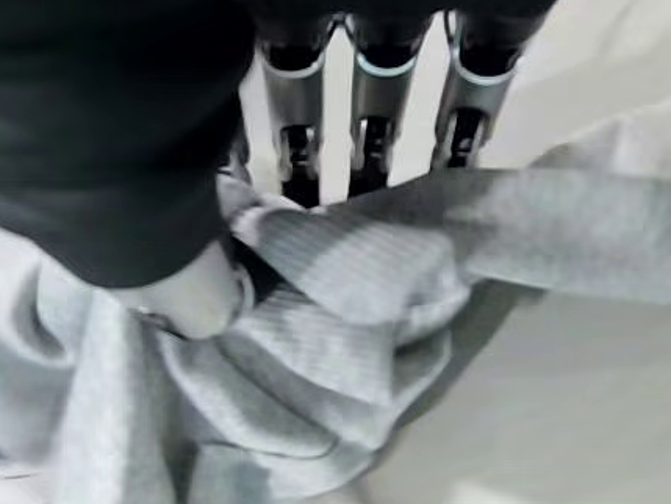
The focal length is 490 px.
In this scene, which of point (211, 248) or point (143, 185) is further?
point (211, 248)

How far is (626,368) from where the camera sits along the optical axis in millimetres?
197

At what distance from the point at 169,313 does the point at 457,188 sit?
81 mm

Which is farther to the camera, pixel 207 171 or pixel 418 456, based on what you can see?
pixel 418 456

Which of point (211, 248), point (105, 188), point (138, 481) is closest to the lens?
point (105, 188)

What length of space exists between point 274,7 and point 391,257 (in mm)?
67

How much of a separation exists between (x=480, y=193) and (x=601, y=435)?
0.392ft

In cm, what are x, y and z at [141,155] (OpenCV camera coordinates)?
(-2.5, -1.2, 6.2)

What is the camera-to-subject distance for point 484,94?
0.123 metres

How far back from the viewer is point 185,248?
3.40 inches

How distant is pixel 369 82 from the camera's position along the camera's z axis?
13.2 centimetres

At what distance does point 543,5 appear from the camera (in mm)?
80

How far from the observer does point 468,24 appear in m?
0.104

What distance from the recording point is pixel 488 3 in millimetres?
78

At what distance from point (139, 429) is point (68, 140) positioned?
0.098 metres

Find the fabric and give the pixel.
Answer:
(343, 310)

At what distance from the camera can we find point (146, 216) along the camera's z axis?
0.239 feet

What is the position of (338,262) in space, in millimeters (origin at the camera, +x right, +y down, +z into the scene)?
(1, 3, 122)
